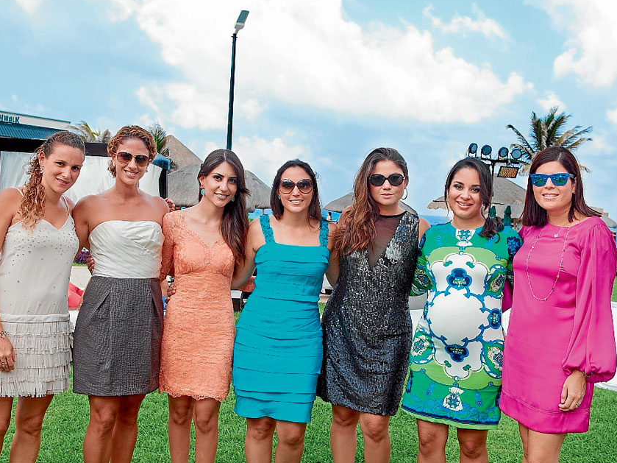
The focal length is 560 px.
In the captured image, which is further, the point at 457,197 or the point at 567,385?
the point at 457,197

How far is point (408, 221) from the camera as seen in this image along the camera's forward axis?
142 inches

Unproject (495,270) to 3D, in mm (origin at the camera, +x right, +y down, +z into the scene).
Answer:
(1080, 225, 3245)

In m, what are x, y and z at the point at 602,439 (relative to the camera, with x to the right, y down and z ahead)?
(2.79, 1.97, 5.34)

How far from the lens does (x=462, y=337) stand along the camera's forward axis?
323cm

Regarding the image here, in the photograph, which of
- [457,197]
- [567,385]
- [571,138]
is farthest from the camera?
[571,138]

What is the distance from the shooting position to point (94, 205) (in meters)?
3.54

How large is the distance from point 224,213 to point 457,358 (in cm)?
176

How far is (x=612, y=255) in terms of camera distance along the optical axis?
9.47ft

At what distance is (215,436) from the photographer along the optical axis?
11.7ft

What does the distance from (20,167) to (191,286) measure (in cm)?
601

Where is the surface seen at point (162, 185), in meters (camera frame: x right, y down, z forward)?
(-2.55, -0.80, 9.82)

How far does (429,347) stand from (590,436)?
10.3ft

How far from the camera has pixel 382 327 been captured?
3434mm

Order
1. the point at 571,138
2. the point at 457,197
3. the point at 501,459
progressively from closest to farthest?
the point at 457,197, the point at 501,459, the point at 571,138

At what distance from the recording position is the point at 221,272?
3605 mm

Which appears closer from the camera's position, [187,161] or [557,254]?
[557,254]

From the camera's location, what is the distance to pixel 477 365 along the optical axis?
3240 mm

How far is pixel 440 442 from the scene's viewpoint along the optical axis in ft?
10.9

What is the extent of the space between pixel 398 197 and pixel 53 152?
2.13 m

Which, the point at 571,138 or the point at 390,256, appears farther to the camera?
the point at 571,138

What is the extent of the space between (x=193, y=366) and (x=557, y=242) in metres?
2.25

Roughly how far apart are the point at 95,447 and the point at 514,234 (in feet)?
9.23
